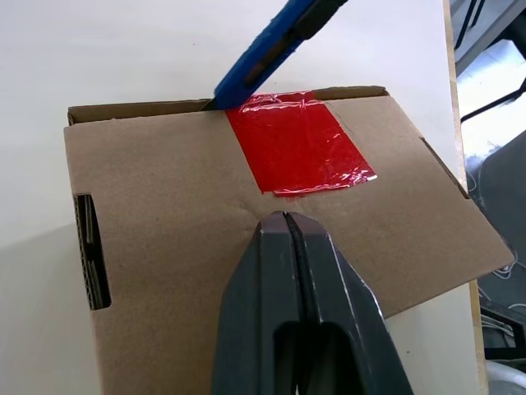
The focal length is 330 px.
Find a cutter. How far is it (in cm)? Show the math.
Pixel: (267, 50)
Endpoints: (260, 34), (285, 59)
Span in the image = √((285 − 260)² + (59 − 34)²) = 35 px
Actual span ≈ 1.3 cm
Depth = focal length × actual span ÷ span in the image = 330 × 1.3 ÷ 35 = 12.3 cm
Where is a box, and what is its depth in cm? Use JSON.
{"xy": [180, 214], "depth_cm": 9.9}
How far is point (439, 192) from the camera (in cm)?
13.0
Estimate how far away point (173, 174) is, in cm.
10.7
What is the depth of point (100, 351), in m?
0.075
